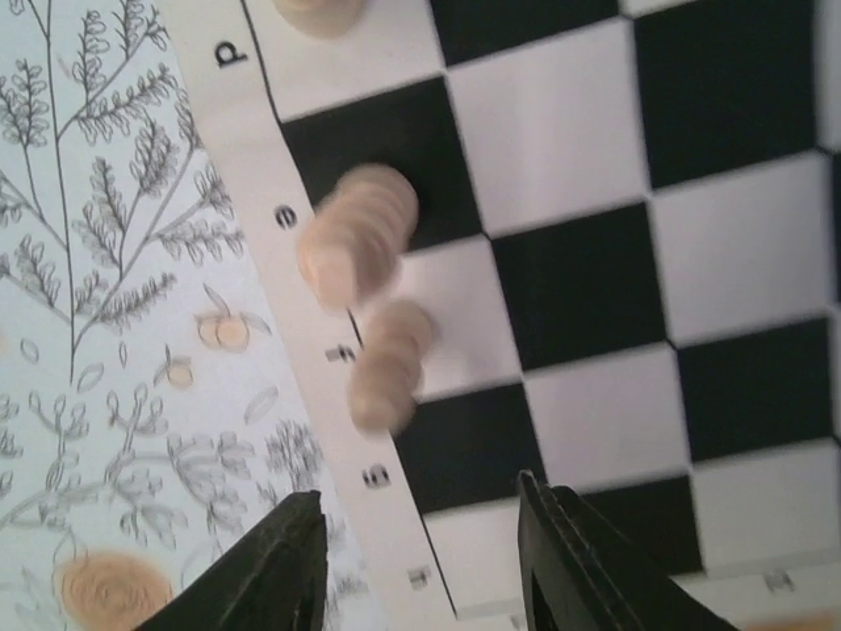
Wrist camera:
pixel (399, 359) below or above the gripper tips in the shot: above
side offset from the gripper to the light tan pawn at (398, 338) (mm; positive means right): -8
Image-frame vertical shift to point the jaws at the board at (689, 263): up
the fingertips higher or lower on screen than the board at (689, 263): lower
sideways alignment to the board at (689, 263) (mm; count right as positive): 58
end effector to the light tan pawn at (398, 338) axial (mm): 41
